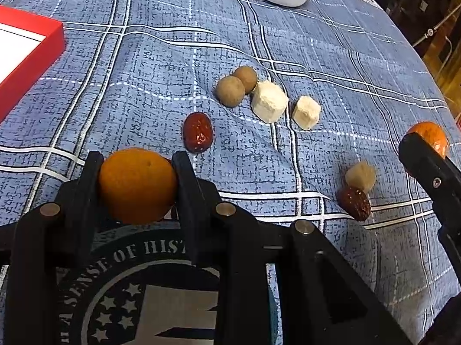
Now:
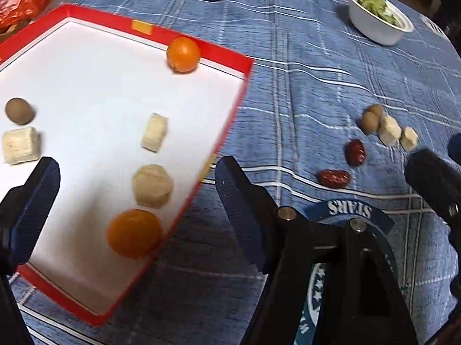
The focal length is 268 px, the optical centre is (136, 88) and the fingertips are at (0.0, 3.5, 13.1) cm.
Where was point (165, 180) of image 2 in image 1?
out of view
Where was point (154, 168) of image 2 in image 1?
out of view
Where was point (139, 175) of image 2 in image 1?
out of view
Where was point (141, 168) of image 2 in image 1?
out of view
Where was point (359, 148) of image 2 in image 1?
[203, 125]
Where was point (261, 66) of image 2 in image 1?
[89, 32]
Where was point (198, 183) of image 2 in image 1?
out of view
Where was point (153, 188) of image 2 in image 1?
out of view
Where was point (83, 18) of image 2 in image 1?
out of view
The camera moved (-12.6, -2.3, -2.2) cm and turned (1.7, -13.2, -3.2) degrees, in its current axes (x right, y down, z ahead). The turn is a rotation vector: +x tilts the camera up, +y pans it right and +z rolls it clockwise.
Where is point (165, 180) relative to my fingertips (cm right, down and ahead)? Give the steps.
In image 1: out of view, so can't triangulate
Depth by eye ≈ 17.5 cm
Right of the camera ≈ 1.9 cm
Down from the camera ≈ 6.3 cm
Offset = (right, down, depth) - fingertips = (1.9, 6.3, 17.5) - (0.0, 3.5, 13.1) = (1.9, 2.8, 4.4) cm
Between the fingers? no
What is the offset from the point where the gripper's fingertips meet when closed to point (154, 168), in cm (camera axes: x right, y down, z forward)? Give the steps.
In image 1: out of view, so can't triangulate
Depth by eye ≈ 18.2 cm
Right of the camera ≈ 1.3 cm
Down from the camera ≈ 5.6 cm
Offset = (right, down, depth) - fingertips = (1.3, 5.6, 18.2) - (0.0, 3.5, 13.1) = (1.3, 2.1, 5.1) cm
Between the fingers? no
